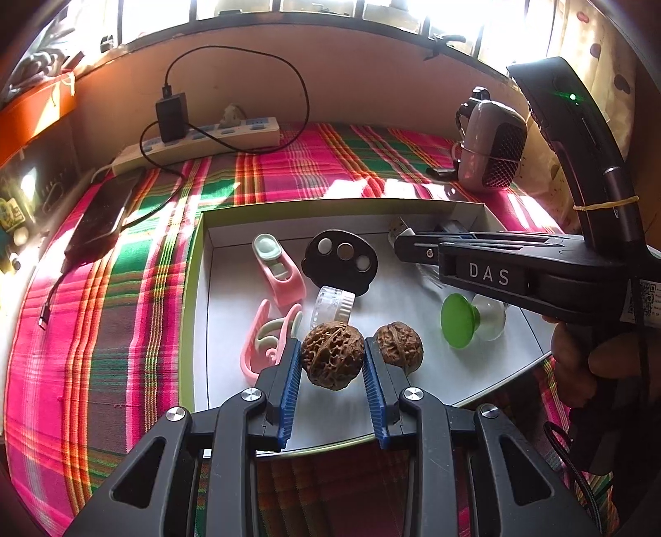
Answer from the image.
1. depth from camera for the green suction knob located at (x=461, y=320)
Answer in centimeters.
About 13.5 centimeters
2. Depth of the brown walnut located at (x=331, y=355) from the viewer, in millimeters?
About 106 millimeters
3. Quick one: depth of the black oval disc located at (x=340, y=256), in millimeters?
About 152 millimeters
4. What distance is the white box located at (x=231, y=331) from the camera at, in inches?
About 5.5 inches
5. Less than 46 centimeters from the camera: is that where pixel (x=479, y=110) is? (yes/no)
Yes
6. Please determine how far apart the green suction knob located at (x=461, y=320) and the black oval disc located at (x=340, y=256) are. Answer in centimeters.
About 8.2 centimeters
